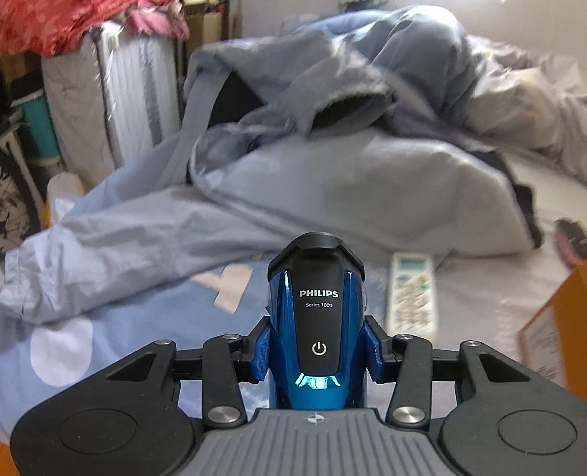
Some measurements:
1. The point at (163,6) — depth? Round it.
~0.70 m
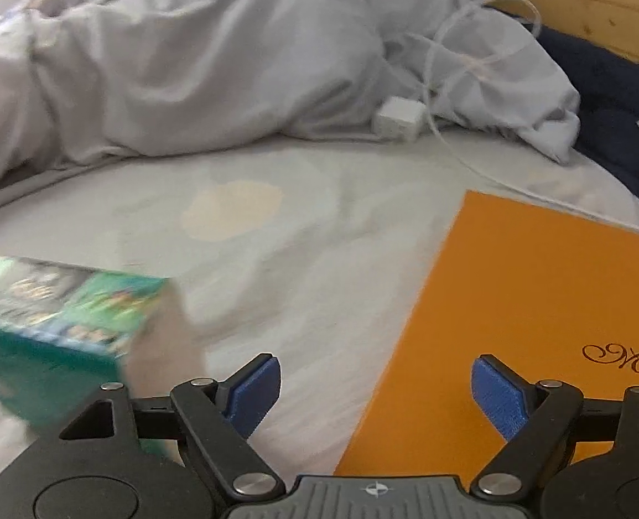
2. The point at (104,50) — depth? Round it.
~0.45 m
